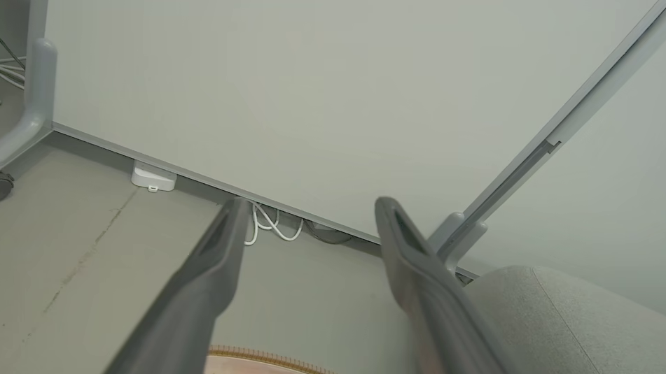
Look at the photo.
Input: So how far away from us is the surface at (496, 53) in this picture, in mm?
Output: Approx. 640 mm
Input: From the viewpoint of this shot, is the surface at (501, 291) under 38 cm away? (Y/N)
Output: N
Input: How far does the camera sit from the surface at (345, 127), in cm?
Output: Approx. 71.0 cm
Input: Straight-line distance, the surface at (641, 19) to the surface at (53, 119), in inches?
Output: Approx. 45.4 in
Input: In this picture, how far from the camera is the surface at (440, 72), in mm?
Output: Approx. 653 mm
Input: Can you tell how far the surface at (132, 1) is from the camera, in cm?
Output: Approx. 54.5 cm
